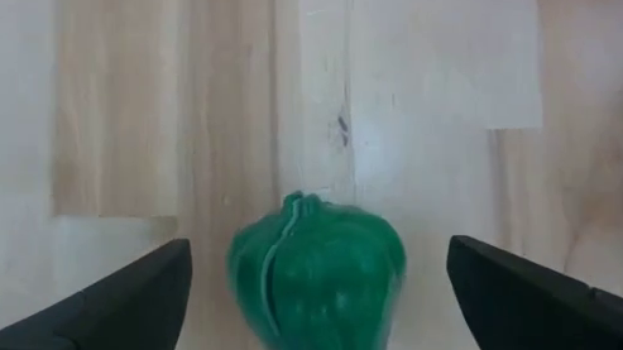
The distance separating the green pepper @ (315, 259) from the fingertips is 0.005 m.
